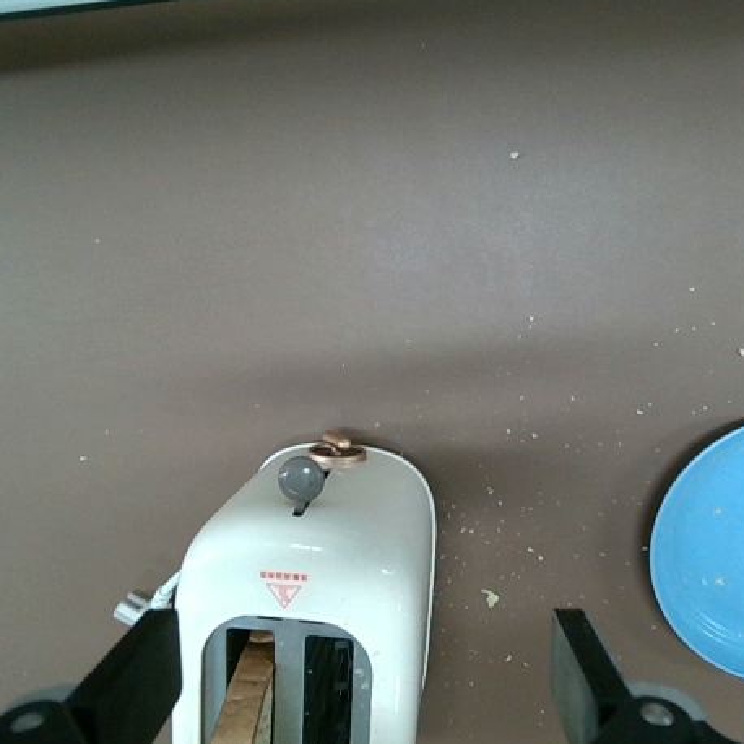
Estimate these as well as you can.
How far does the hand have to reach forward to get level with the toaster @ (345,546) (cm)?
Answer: 14.7
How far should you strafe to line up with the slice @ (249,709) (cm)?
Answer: 6.6 to the left
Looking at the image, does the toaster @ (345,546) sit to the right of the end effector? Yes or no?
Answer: no
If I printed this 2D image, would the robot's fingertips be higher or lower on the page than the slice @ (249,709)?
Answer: higher
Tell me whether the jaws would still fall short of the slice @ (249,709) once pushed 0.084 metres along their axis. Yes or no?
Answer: yes
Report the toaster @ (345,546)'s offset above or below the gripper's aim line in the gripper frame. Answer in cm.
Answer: 3.2 down
